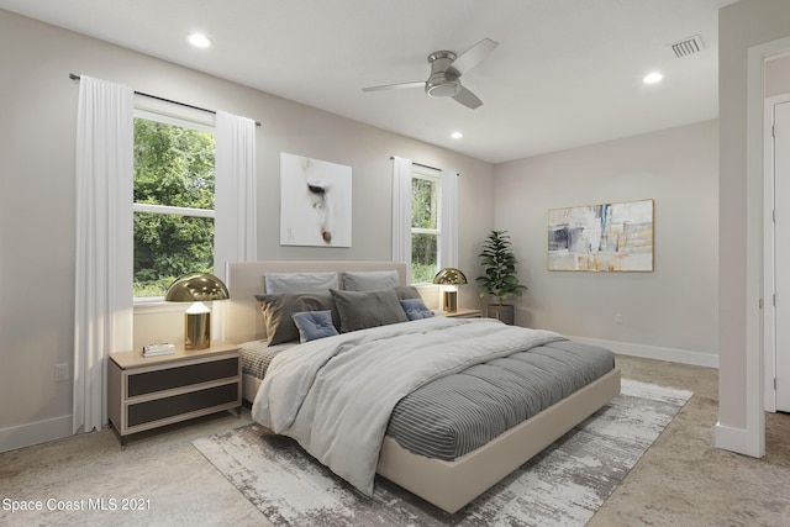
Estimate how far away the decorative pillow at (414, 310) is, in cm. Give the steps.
Endpoints: (400, 301), (434, 316)
Physical size ≈ 39.1 cm
Size in pixels = sqrt((434 - 400)^2 + (316 - 301)^2) = 37 px
Focal length ≈ 400 px
Depth = focal length * physical size / size in pixels = 400 * 39.1 / 37 = 422.7 cm
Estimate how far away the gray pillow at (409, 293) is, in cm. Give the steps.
Endpoints: (396, 293), (418, 291)
Physical size ≈ 24.9 cm
Size in pixels = sqrt((418 - 396)^2 + (293 - 291)^2) = 22 px
Depth = focal length * physical size / size in pixels = 400 * 24.9 / 22 = 452.7 cm
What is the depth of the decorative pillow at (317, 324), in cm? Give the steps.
Endpoints: (294, 324), (332, 315)
Physical size ≈ 32.2 cm
Size in pixels = sqrt((332 - 294)^2 + (324 - 315)^2) = 39 px
Depth = focal length * physical size / size in pixels = 400 * 32.2 / 39 = 330.3 cm
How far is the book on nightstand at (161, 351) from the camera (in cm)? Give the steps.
Endpoints: (142, 351), (175, 348)
Physical size ≈ 24.4 cm
Size in pixels = sqrt((175 - 142)^2 + (351 - 348)^2) = 33 px
Depth = focal length * physical size / size in pixels = 400 * 24.4 / 33 = 295.8 cm
